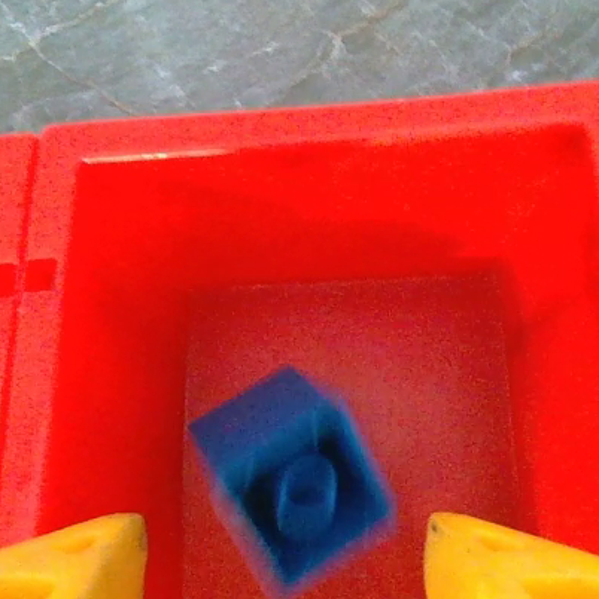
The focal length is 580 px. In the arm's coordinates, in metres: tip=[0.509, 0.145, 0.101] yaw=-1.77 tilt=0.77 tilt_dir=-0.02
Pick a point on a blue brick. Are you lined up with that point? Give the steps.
Blue brick: at (291, 477)
Spot straight below the gripper: (310, 533)
Error right in the picture ~ -0.003 m
Error up in the picture ~ 0.012 m
Picture right, in the arm's axes = (cos(yaw), sin(yaw)) = (cos(-1.77), sin(-1.77)) = (-0.198, -0.980)
Picture up, in the arm's axes = (-sin(yaw), cos(yaw)) = (0.980, -0.198)
Move = error right * picture right + error up * picture up = -0.003 * (-0.198, -0.980) + 0.012 * (0.980, -0.198) = (0.012, 0.001) m
Target = tip + move = (0.509, 0.145) + (0.012, 0.001) = (0.521, 0.146) m
Length of the move = sqrt(0.012**2 + 0.001**2) = 0.012 m
Lined up (within 0.02 m)? 0.012 < 0.02, so yes
